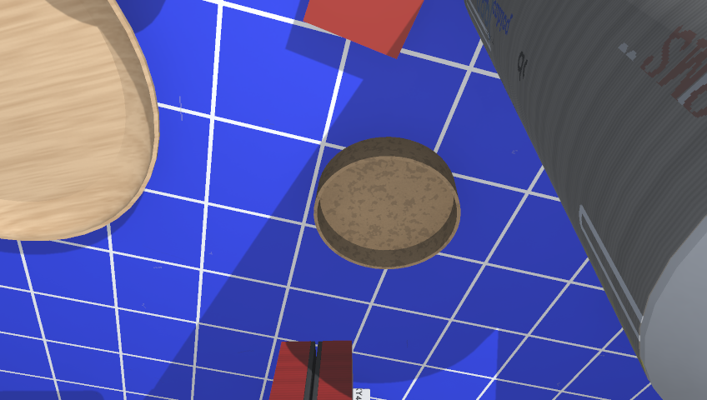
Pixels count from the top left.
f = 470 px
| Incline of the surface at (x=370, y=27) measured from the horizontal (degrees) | 0 |
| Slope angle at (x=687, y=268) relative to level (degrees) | 45 |
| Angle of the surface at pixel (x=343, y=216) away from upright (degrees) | 90 |
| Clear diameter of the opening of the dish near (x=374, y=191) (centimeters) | 5.5 |
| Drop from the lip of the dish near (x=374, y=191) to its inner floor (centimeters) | 1.0 |
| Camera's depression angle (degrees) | 52 |
